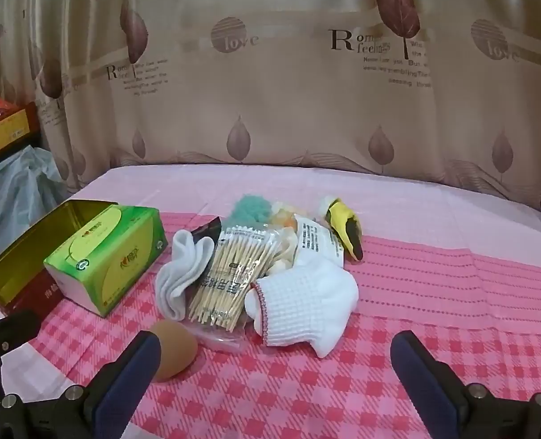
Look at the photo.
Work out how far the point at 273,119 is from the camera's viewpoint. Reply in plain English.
Looks like 51.6 centimetres.
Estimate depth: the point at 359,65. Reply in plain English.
Approximately 41.2 centimetres.
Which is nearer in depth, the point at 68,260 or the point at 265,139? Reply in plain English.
Pretty sure it's the point at 68,260.
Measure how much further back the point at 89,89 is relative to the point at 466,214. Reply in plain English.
The point at 89,89 is 19.9 centimetres farther back.
